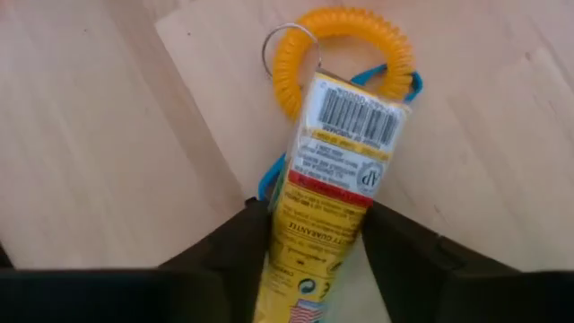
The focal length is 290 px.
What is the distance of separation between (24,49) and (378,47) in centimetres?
14.6

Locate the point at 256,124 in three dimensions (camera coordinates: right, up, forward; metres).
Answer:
(-0.013, 0.016, 0.117)

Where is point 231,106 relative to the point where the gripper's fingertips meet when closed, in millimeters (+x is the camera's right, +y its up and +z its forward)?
(-33, 42, 8)

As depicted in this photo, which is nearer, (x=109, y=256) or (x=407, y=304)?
(x=407, y=304)

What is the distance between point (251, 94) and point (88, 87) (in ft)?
0.225

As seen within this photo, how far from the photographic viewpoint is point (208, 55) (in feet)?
0.388

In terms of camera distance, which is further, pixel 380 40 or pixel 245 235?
pixel 380 40

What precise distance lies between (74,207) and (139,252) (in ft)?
0.108

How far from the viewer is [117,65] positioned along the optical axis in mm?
119

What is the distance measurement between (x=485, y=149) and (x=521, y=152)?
0.014 m

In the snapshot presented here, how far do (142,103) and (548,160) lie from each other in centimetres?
16.4

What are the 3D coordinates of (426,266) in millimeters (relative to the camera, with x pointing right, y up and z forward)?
(30, -23, 64)

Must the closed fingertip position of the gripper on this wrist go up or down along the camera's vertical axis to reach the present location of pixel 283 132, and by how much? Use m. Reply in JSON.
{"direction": "up", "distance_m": 0.032}

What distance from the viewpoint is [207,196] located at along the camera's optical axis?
0.117 m

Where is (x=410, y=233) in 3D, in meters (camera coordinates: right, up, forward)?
(0.031, -0.018, 0.075)

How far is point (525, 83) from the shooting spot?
113 mm

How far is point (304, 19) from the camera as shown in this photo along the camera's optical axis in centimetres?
11.1

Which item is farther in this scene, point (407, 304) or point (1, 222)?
point (1, 222)

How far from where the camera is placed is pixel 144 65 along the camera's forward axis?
119mm

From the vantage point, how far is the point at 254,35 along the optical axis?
0.118m

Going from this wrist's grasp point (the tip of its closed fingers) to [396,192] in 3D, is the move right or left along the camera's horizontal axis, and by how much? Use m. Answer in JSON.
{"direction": "right", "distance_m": 0.032}

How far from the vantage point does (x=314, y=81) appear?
0.085 metres

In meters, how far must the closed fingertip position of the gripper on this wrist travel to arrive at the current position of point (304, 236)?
0.022

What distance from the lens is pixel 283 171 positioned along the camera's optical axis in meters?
0.094

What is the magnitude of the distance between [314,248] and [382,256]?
0.80 inches
